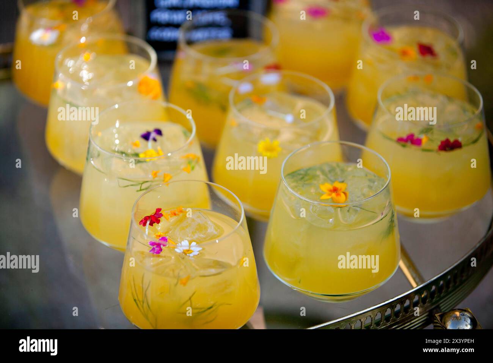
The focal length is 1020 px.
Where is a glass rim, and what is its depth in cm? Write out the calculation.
Position in the image: (209, 184)
Opposite edges: (139, 196), (244, 215)
Span in pixels = sqrt((244 - 139)^2 + (215 - 196)^2) = 107 px
Actual span ≈ 7.0 cm
Depth = focal length * actual span / span in pixels = 1020 * 7.0 / 107 = 66.7 cm
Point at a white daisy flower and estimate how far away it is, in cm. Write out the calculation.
Position in the image: (44, 36)
Opposite edges: (29, 38), (59, 34)
Span in pixels = sqrt((59 - 29)^2 + (38 - 34)^2) = 30 px
Actual span ≈ 2.6 cm
Depth = focal length * actual span / span in pixels = 1020 * 2.6 / 30 = 88.4 cm
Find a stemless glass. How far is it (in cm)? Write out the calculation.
Position in the image: (333, 223)
Opposite edges: (328, 300), (338, 141)
Span in pixels = sqrt((338 - 328)^2 + (300 - 141)^2) = 159 px
Actual span ≈ 10.9 cm
Depth = focal length * actual span / span in pixels = 1020 * 10.9 / 159 = 69.9 cm
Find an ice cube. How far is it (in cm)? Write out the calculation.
Position in the image: (193, 228)
Opposite edges: (169, 228), (222, 228)
Span in pixels = 222 - 169 = 53 px
Actual span ≈ 3.5 cm
Depth = focal length * actual span / span in pixels = 1020 * 3.5 / 53 = 67.4 cm
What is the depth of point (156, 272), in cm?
64.9
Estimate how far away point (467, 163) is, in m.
0.76
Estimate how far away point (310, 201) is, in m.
0.68
